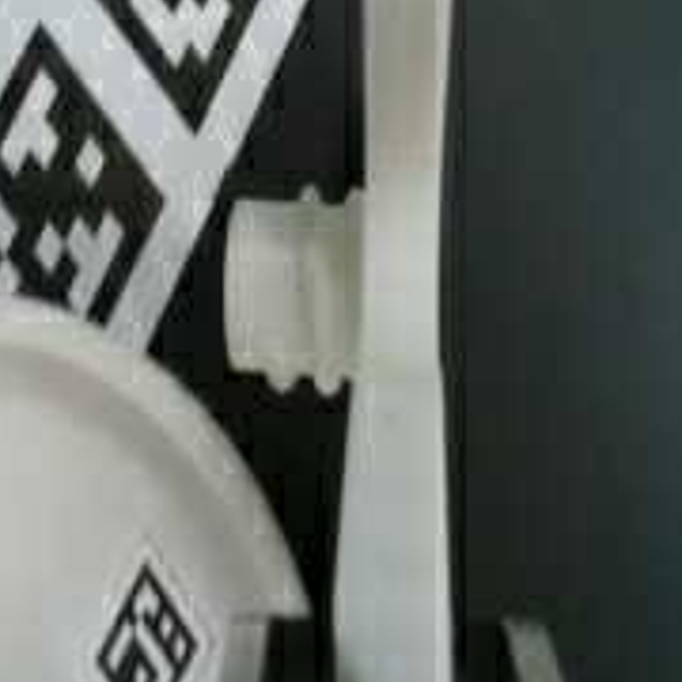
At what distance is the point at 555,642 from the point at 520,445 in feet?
0.112

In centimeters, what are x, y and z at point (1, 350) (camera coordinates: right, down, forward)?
(-8.9, 0.1, 16.0)

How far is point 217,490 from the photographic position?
161mm

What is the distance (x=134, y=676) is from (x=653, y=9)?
0.195 m

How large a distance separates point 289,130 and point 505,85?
2.70 inches

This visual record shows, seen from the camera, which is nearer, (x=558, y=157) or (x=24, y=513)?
(x=24, y=513)

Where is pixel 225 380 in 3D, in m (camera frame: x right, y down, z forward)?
(-0.034, 0.007, 0.176)

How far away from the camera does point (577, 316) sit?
0.185 metres

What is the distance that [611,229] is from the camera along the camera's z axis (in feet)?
0.616

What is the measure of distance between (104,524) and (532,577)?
124 mm

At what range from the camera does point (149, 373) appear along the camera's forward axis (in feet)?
0.519

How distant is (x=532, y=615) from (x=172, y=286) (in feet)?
0.394

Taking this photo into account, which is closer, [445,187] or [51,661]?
[51,661]

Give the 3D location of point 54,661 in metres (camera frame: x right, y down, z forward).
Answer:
(-0.077, 0.049, 0.164)

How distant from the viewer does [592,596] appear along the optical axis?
0.179 meters

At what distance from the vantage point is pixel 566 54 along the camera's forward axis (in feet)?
0.625

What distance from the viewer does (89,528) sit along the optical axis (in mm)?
165

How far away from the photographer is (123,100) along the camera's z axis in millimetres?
179

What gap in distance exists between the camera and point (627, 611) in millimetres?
180
